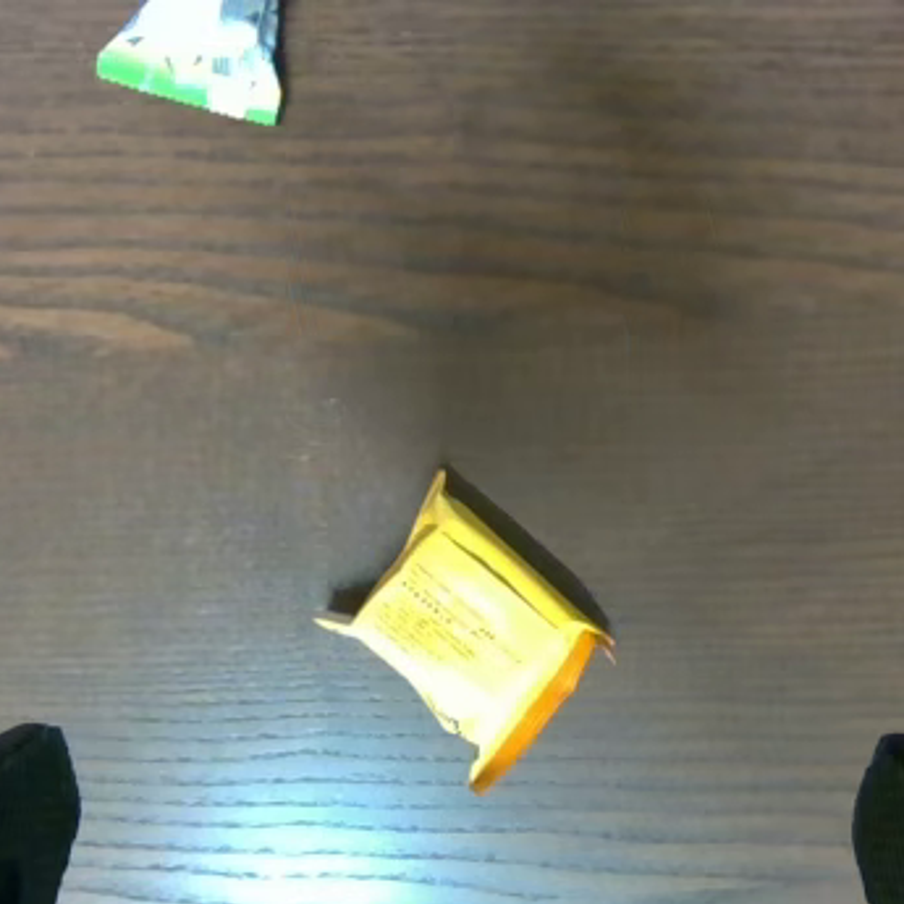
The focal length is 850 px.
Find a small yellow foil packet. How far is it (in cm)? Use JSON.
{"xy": [467, 624], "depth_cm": 24.4}
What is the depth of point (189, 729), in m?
0.267
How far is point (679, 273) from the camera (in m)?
0.283
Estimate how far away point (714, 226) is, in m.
0.284
